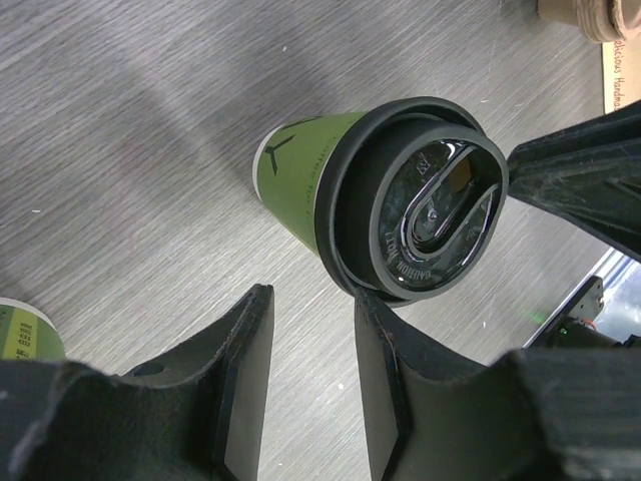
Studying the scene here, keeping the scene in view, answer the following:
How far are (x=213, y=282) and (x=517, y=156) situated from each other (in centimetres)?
18.1

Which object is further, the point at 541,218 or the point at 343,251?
the point at 541,218

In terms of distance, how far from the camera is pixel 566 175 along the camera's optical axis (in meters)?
0.152

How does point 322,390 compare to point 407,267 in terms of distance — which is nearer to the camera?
point 407,267

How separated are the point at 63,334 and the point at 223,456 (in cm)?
18.4

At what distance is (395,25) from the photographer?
10.12 inches

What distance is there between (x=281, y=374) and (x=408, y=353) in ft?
0.763

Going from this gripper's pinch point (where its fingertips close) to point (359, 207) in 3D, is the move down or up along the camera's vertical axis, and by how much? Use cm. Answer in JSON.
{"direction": "up", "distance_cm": 3.1}

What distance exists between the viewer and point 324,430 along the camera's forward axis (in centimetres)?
34.1

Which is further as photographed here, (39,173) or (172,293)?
(172,293)

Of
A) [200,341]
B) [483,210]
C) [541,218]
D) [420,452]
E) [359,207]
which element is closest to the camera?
[420,452]

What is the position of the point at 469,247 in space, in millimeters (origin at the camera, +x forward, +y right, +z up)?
(171, 64, -2)

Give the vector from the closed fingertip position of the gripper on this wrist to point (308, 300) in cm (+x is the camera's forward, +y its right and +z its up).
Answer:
(13.9, -0.6, -2.4)

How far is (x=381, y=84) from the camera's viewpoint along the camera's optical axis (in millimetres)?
265

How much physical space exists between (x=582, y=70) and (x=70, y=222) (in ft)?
1.484

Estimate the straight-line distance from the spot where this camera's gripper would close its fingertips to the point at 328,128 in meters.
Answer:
0.068

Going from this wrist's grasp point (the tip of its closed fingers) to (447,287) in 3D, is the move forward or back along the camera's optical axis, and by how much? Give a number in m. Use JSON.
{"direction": "forward", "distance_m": 0.019}

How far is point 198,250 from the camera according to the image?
0.767ft

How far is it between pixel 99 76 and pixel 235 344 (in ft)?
0.531

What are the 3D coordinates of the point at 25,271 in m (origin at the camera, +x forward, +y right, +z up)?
(0.191, -0.145, -0.014)

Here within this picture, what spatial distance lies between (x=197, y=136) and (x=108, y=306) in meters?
0.106

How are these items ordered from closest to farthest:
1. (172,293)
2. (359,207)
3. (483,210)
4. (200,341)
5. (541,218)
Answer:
(200,341) → (359,207) → (483,210) → (172,293) → (541,218)

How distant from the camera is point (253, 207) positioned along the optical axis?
244 millimetres

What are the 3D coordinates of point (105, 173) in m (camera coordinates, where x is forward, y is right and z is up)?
(0.196, -0.109, 0.035)

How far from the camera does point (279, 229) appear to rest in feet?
0.848

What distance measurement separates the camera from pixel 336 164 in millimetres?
140

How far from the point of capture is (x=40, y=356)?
0.158m
